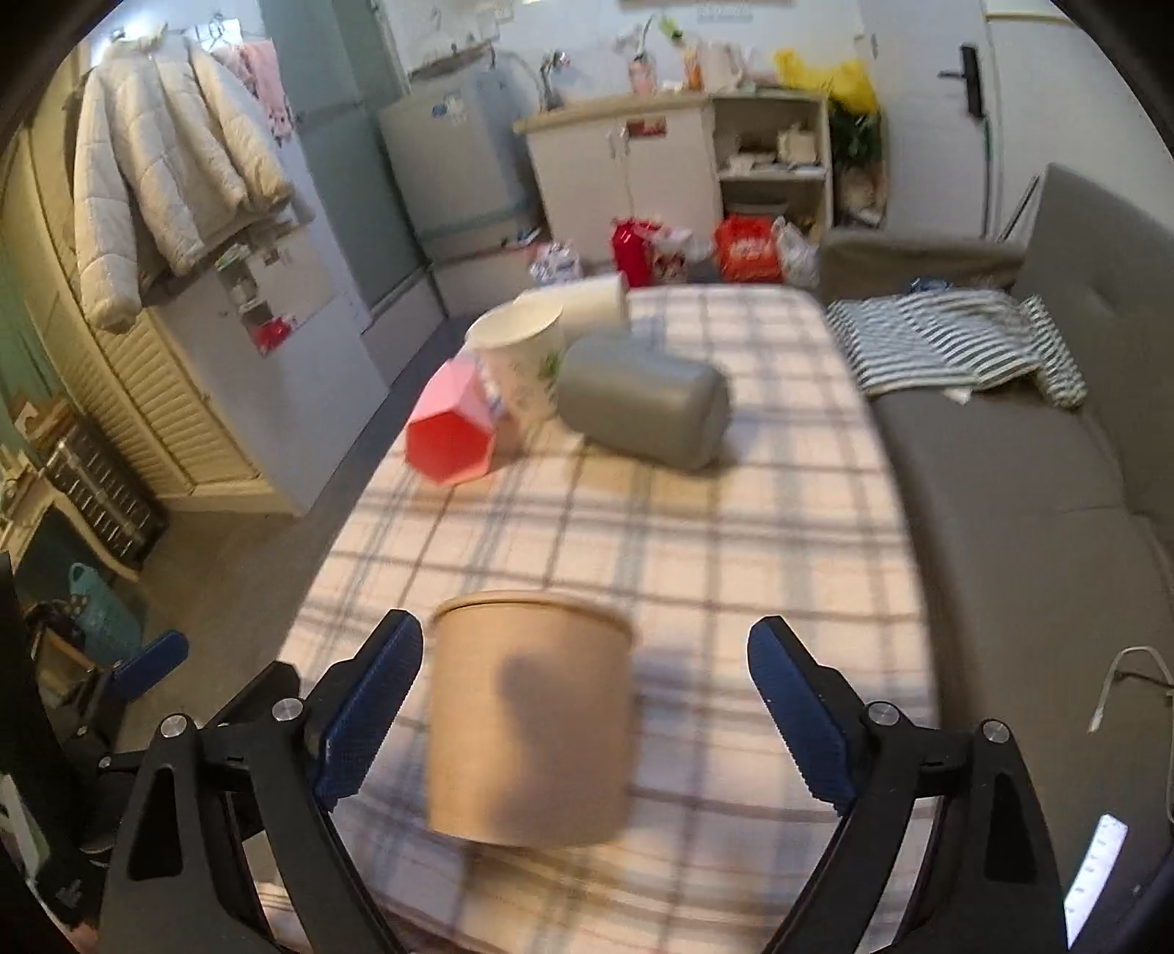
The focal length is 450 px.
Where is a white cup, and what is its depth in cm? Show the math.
Location: (527, 359)
Edges: (493, 380), (564, 336)
Size in the image = sqrt((564 - 493)**2 + (380 - 336)**2) = 84 px
Real size ~ 6.3 cm
Depth = focal length * real size / size in the image = 450 * 6.3 / 84 = 33.8 cm
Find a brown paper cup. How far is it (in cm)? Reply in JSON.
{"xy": [532, 737], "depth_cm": 12.9}
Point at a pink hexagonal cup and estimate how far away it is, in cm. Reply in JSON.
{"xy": [450, 425], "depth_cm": 30.0}
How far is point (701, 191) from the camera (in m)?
1.458
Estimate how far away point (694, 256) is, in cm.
154.3
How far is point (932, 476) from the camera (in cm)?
47.9
